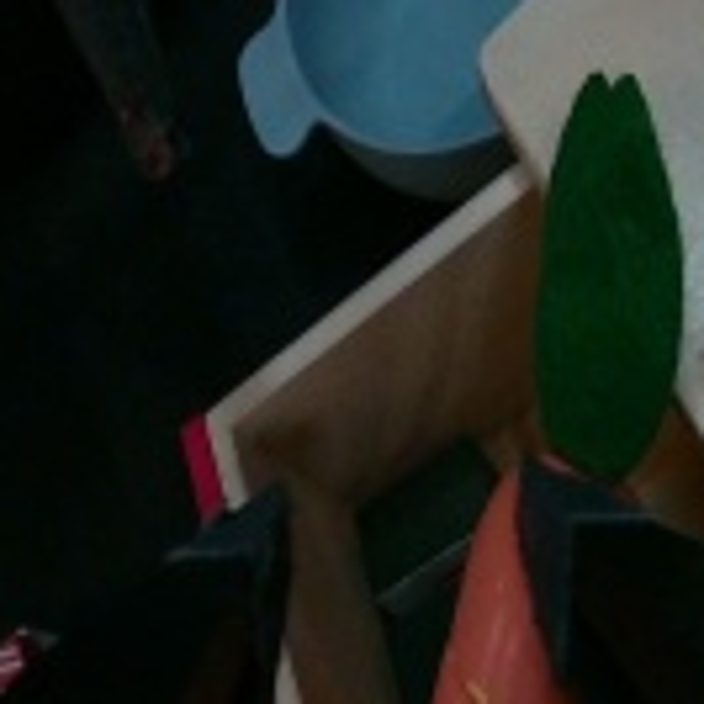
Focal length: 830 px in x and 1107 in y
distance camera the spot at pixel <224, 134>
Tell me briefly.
The depth is 34.2 cm.
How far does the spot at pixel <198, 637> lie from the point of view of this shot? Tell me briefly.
The depth is 9.4 cm.
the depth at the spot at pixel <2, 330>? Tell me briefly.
About 36.4 cm from the camera.
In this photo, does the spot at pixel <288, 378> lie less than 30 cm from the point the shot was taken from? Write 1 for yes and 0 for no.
1
